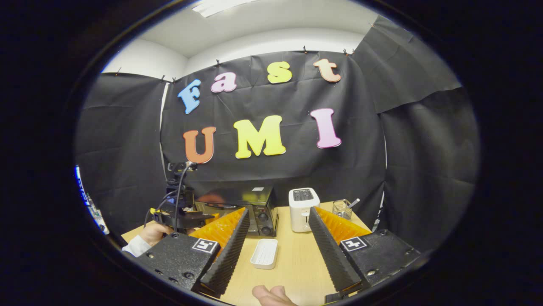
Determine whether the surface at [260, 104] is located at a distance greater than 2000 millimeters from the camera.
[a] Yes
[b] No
[b] No
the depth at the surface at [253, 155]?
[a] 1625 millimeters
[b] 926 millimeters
[b] 926 millimeters
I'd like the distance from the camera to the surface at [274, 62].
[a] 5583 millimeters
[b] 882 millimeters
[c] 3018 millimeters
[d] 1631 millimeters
[b] 882 millimeters
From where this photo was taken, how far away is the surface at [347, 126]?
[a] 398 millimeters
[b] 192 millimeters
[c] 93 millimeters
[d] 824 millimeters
[d] 824 millimeters
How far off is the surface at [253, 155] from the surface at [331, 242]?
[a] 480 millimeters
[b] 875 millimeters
[b] 875 millimeters
